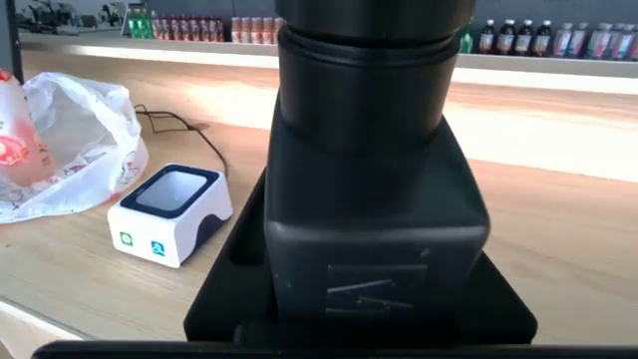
What's the depth to the white barcode scanner at (170, 211)? Tell me briefly.
14.0 in from the camera.

In three-dimensional space, how far apart are the point at (160, 316) and the white barcode scanner at (170, 211)? Answer in a sentence.
It comes to 4.2 in.

the depth at the point at (17, 272)? Tell me briefly.
About 14.4 in.

Guess how far the point at (305, 97) is from the lens. Tell me briefly.
Roughly 2.4 in from the viewpoint.

